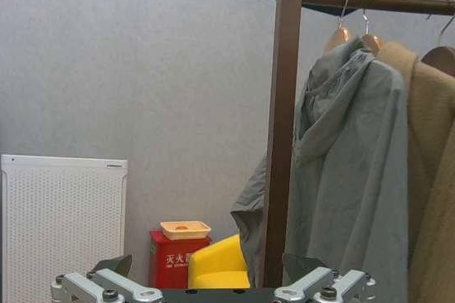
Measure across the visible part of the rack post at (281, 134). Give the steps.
Physical size: about 4.9 cm
Edge pixels: (269, 133), (292, 135)
Size in pixels = sqrt((292 - 269)^2 + (135 - 133)^2) = 23 px
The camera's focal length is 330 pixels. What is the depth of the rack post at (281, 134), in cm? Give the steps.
Distance = focal length * physical size / size in pixels = 330 * 4.9 / 23 = 70.3 cm
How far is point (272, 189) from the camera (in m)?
0.689
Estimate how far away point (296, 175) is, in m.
0.666
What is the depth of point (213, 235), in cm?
221.5
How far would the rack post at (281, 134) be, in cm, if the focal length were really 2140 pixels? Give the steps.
Distance = focal length * physical size / size in pixels = 2140 * 4.9 / 23 = 455.9 cm
